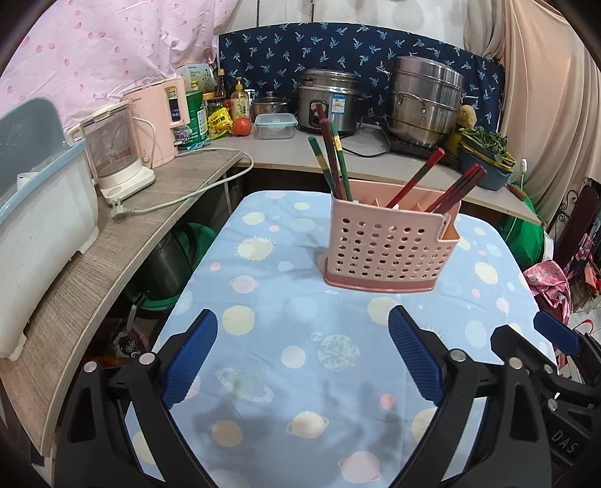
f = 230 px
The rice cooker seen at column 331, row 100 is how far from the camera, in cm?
About 70.0 centimetres.
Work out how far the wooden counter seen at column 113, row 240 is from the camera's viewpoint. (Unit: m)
About 0.304 metres.
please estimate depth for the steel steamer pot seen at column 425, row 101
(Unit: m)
About 0.556 metres.
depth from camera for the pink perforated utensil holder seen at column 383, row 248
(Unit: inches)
About 11.0 inches.
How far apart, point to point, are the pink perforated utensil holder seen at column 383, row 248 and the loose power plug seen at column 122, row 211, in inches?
About 17.5 inches.
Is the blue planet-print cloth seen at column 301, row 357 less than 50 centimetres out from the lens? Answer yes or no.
Yes.
